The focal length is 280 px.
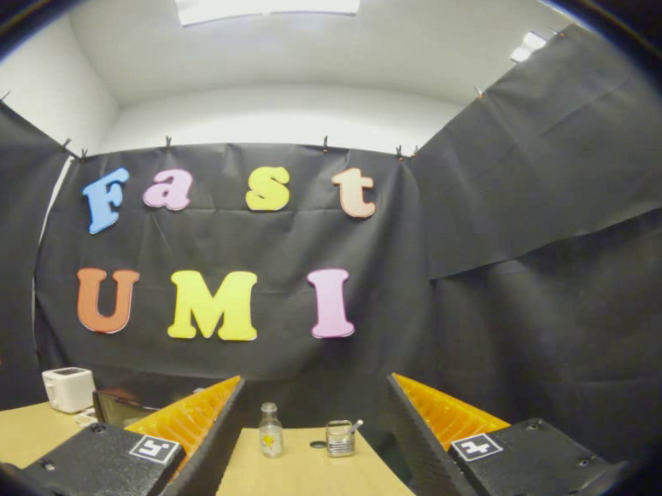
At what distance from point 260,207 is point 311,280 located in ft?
1.319

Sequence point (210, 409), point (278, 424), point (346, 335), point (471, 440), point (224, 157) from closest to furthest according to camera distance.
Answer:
point (471, 440) → point (210, 409) → point (278, 424) → point (346, 335) → point (224, 157)

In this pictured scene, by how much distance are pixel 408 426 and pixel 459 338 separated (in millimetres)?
962

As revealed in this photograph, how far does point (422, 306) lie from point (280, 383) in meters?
0.663

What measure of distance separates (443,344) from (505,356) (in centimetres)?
33.4

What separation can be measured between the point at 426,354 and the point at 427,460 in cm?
107.8

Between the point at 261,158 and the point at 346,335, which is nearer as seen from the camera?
the point at 346,335

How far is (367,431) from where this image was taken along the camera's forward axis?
86.0 cm

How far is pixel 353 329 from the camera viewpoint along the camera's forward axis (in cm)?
100.7

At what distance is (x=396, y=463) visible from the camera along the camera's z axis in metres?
0.810

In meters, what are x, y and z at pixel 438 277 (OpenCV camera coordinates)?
(0.448, 0.132, 1.073)

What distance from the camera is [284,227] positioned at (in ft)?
3.678

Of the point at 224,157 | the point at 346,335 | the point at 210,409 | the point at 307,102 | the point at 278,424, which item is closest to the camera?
the point at 210,409

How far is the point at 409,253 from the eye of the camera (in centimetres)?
115.5

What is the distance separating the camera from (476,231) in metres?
0.879

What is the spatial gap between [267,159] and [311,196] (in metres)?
0.294

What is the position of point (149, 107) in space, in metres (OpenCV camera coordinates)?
(-1.457, -1.395, 1.635)

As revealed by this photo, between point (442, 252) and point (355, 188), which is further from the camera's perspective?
point (355, 188)

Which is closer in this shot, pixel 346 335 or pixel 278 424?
pixel 278 424

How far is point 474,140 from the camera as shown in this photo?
87.3 cm

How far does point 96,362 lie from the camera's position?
2.266 feet

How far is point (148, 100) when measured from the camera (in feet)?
5.578

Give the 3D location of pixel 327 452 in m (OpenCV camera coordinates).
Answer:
(0.004, 0.621, 0.544)
